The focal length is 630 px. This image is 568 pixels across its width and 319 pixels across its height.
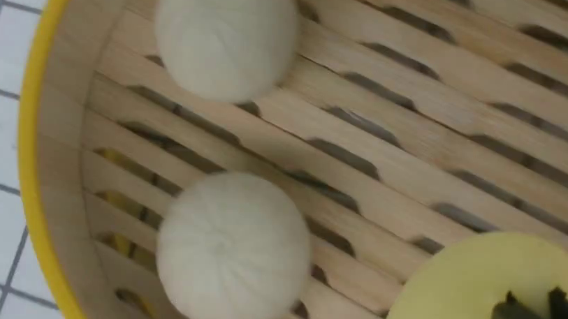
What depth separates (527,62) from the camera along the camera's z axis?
230 millimetres

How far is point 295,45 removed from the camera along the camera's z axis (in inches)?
9.55

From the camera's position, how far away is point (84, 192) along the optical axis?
241 millimetres

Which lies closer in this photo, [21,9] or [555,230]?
[555,230]

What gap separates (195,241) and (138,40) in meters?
0.096

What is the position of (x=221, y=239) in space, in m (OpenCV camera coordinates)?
(-0.020, 0.026, 0.203)

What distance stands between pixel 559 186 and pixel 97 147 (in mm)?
172

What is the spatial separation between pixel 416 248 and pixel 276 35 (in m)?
0.091

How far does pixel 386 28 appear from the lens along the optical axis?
24.3 cm

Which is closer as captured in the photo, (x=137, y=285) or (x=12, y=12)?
(x=137, y=285)

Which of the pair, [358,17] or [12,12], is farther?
[12,12]

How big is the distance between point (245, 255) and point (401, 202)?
6.3 cm

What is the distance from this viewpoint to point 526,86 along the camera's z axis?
228 millimetres

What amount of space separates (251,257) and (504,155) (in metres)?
0.097

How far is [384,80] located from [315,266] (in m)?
0.075

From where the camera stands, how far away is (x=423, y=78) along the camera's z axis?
9.36 inches

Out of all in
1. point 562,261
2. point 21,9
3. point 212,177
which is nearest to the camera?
point 562,261

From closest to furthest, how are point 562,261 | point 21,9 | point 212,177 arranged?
point 562,261, point 212,177, point 21,9

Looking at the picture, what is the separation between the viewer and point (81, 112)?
0.814ft

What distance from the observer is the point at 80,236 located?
0.749 ft

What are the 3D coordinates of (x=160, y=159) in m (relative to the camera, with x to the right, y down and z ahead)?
(-0.048, 0.000, 0.248)

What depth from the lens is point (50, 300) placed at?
276 mm

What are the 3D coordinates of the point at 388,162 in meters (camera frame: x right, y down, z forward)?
(0.038, 0.001, 0.234)
